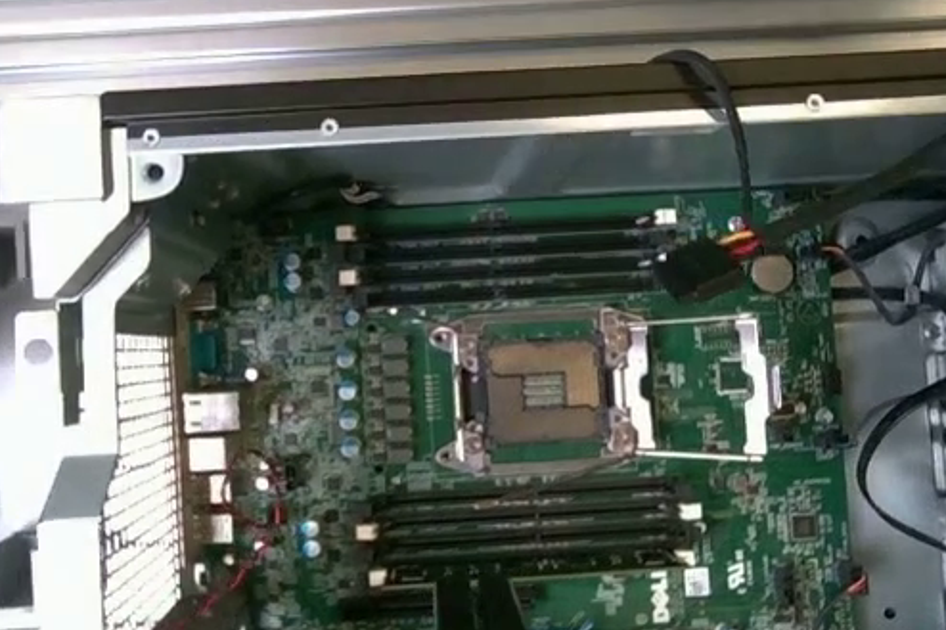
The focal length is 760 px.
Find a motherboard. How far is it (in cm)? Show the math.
Position in the image: (470, 389)
Opposite edges: (191, 467), (840, 452)
Span in the image = √((840 - 191)² + (467 - 452)²) = 649 px
Real span ≈ 30.6 cm
Depth = focal length × real span / span in the image = 760 × 30.6 / 649 = 35.8 cm
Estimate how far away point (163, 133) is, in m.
0.21
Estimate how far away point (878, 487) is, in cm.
37.7
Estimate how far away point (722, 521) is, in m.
0.36
